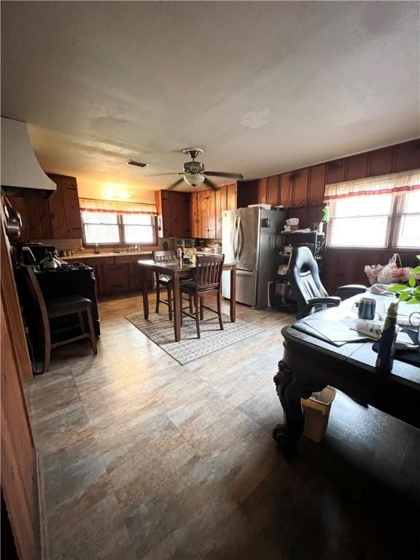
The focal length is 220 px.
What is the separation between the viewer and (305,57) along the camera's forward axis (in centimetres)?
141

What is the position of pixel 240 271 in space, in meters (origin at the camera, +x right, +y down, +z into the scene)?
(0.56, -0.15, 4.05)

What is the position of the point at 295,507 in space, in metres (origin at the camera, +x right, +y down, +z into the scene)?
(0.41, 1.08, 1.07)

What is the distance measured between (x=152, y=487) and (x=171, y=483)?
0.32 ft

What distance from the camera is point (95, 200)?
4758mm

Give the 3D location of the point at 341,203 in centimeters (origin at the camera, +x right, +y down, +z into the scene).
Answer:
(195, -113, 332)

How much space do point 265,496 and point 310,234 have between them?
3385 millimetres

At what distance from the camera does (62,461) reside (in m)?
1.29

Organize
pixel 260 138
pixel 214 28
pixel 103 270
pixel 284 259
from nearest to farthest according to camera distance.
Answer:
pixel 214 28 < pixel 260 138 < pixel 284 259 < pixel 103 270

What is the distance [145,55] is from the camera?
4.53ft

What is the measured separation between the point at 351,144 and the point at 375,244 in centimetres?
133

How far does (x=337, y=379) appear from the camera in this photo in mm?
974

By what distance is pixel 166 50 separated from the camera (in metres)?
1.35

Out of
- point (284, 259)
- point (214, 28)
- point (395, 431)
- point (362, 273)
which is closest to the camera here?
point (214, 28)

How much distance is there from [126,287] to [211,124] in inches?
149

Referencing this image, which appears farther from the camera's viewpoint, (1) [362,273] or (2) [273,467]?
(1) [362,273]

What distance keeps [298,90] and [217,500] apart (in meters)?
2.70

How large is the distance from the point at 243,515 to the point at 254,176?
14.6ft

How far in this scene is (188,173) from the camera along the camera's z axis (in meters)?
2.77

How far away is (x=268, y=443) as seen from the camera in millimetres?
1393

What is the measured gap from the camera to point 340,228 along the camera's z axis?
3.39m

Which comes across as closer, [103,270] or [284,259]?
[284,259]

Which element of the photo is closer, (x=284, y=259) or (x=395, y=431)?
(x=395, y=431)
